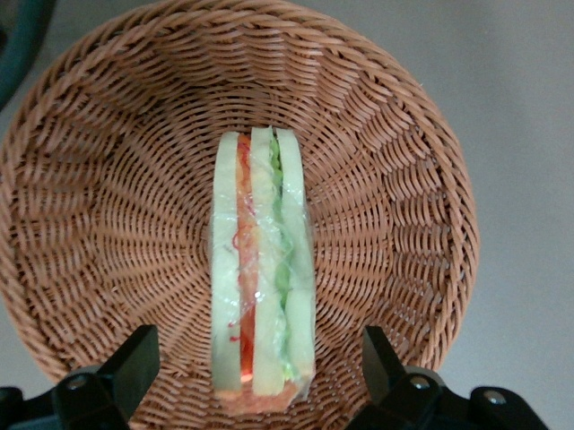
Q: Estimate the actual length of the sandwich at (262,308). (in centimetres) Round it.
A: Around 15 centimeters
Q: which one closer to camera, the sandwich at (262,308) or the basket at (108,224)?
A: The sandwich
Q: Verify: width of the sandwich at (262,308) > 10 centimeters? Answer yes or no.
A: No
